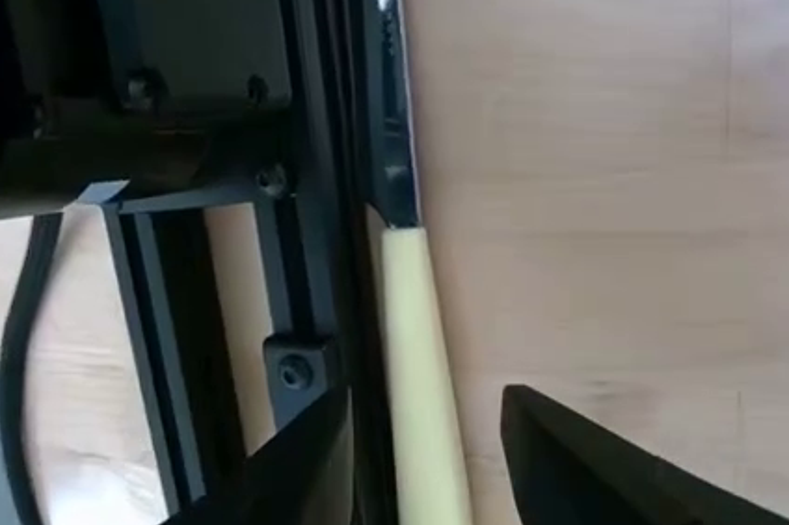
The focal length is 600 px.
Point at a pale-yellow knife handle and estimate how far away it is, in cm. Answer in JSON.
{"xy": [428, 455], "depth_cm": 15.6}
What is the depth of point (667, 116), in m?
0.123
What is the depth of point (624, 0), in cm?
12.1
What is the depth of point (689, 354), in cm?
13.2
